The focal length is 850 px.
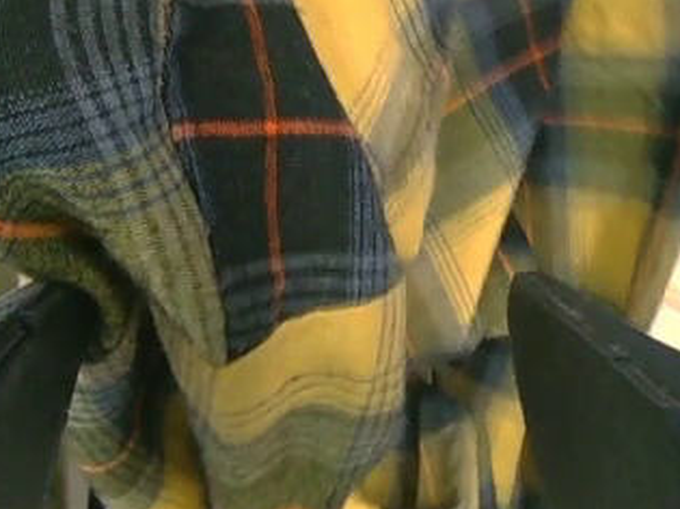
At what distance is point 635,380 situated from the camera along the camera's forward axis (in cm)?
9.7

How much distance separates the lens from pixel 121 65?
10.7 cm

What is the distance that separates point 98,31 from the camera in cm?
10.5

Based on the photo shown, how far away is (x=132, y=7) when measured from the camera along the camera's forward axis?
0.105 meters

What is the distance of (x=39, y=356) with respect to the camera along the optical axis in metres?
0.121

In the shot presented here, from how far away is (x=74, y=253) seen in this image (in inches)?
5.00

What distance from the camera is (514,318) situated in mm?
145
